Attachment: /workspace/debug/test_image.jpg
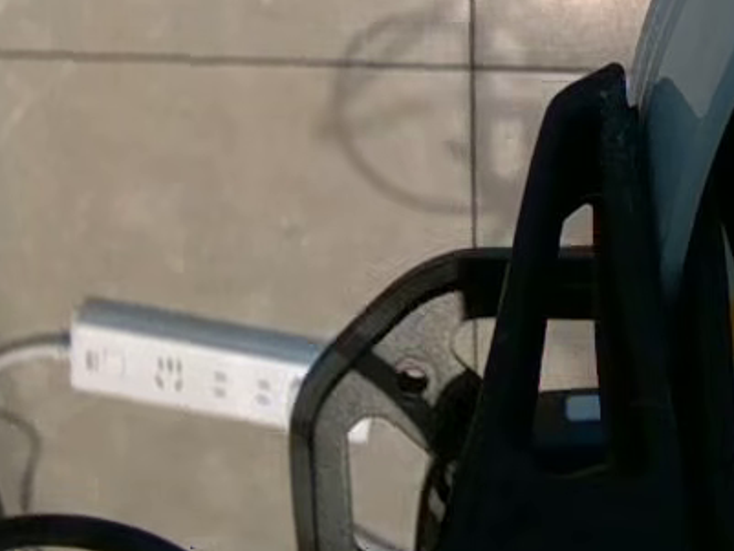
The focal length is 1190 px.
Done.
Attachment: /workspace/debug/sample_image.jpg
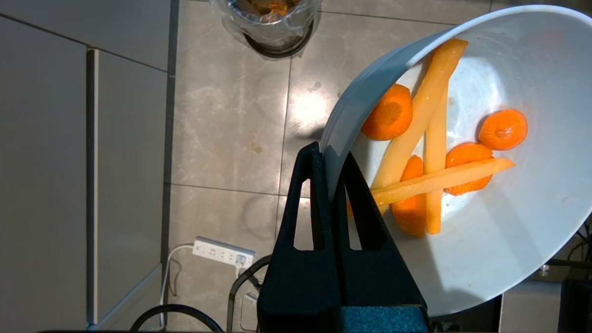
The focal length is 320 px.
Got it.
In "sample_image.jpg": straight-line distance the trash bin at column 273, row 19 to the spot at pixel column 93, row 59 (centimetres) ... 37.6
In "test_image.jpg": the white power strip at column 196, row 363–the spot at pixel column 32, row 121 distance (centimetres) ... 19.4
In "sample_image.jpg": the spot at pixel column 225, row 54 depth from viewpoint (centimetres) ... 101.2
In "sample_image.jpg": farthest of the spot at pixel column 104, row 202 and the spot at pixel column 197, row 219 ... spot at pixel column 197, row 219
